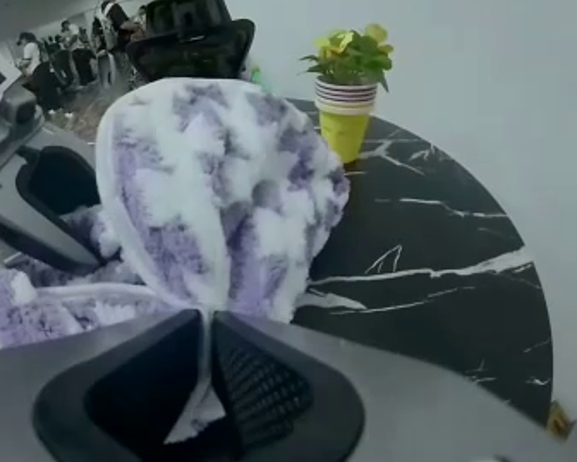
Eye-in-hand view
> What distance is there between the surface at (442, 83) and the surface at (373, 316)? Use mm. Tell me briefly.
distance from the surface at (442, 83) to the surface at (373, 316) is roughly 629mm
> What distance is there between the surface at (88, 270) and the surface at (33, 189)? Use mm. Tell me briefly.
distance from the surface at (88, 270) to the surface at (33, 189) is roughly 91mm
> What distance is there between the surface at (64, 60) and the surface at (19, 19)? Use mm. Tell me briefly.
distance from the surface at (64, 60) to the surface at (19, 19) is roughly 1083mm
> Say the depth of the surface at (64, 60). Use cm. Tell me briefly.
The distance between the lens and the surface at (64, 60) is 263.7cm.
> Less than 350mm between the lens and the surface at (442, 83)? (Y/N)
N.
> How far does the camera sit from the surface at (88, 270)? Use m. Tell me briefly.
The surface at (88, 270) sits 0.141m from the camera.
